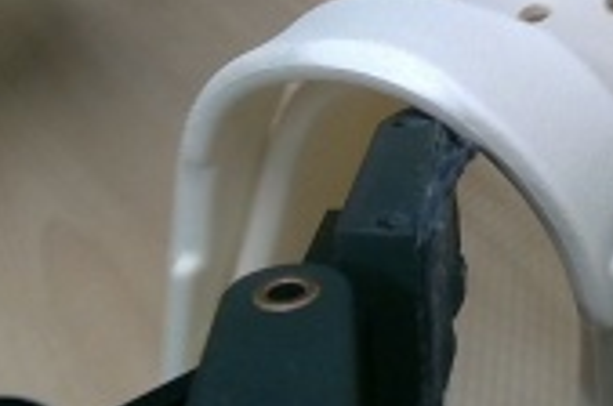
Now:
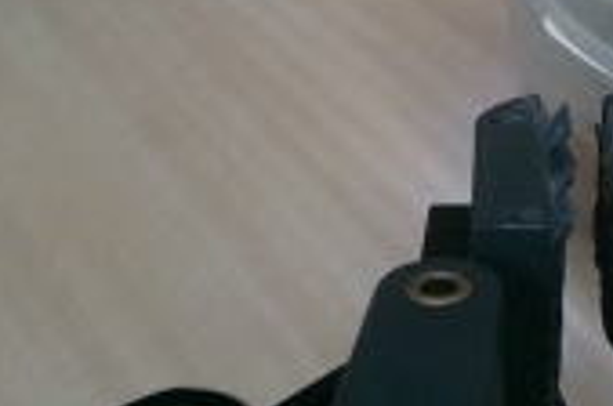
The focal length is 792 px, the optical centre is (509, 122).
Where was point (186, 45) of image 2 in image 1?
hidden
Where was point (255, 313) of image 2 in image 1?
hidden
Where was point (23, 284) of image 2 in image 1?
[148, 234]
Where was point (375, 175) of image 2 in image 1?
hidden
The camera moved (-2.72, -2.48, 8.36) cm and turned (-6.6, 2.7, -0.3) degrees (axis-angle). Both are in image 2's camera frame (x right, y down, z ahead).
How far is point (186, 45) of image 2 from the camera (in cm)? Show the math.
Same point in image 1: hidden, so can't triangulate
Depth ≈ 17.2 cm
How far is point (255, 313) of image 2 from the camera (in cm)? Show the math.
Same point in image 1: hidden, so can't triangulate
Depth ≈ 14.1 cm
